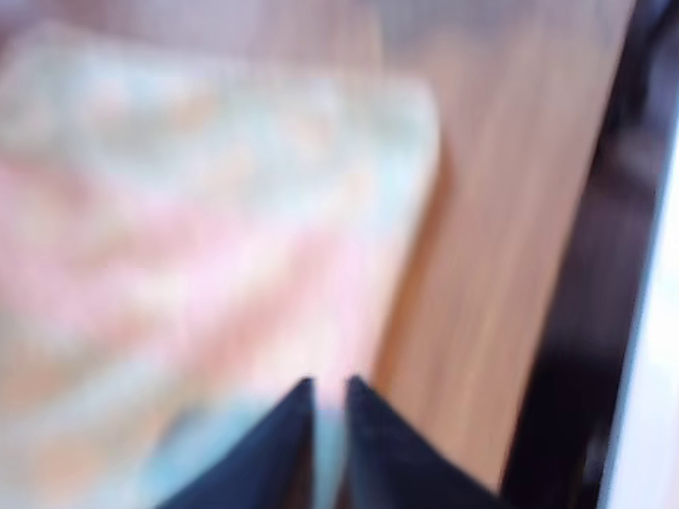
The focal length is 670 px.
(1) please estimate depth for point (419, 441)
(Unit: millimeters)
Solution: 104 mm.
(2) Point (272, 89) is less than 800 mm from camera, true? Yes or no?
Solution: Yes.
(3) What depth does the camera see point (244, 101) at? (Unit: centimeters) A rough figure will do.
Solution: 34 cm.
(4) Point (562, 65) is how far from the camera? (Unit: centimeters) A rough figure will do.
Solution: 33 cm.
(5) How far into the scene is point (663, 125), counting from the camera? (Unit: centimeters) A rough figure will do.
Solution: 32 cm.
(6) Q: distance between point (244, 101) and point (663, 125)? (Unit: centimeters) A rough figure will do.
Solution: 20 cm.
